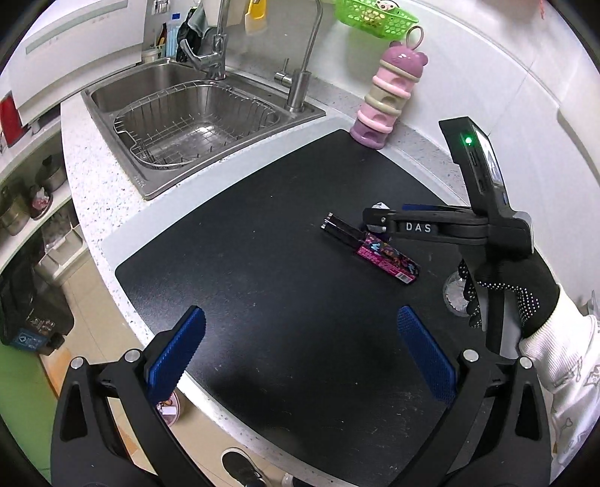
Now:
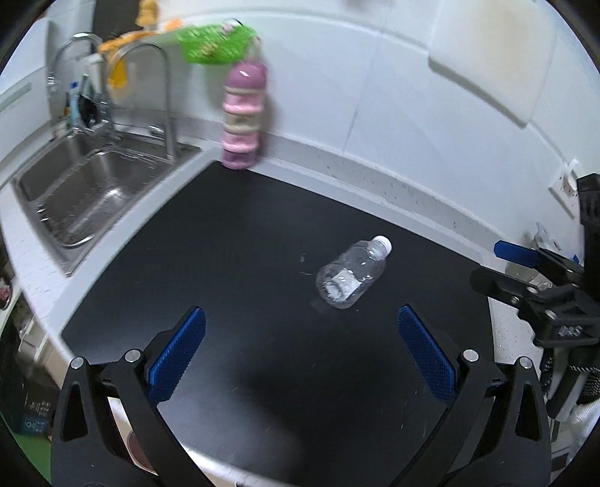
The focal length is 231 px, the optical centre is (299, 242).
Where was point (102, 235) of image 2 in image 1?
[201, 166]
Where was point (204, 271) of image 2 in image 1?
[338, 241]
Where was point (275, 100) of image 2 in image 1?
[419, 93]
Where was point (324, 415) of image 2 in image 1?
[422, 422]
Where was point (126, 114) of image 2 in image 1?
[235, 57]
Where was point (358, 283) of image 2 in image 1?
hidden
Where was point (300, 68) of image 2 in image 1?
[450, 72]
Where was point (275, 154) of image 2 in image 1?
[400, 145]
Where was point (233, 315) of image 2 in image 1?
[366, 300]
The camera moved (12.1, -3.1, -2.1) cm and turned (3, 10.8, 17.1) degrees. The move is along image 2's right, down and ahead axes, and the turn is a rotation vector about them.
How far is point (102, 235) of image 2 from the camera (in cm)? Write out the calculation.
Same point in image 1: (201, 166)
Lens distortion: too large to triangulate
Depth by eye ≈ 27.7 cm
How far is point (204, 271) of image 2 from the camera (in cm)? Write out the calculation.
Same point in image 1: (338, 241)
Lens distortion: too large to triangulate
Depth by eye ≈ 28.7 cm
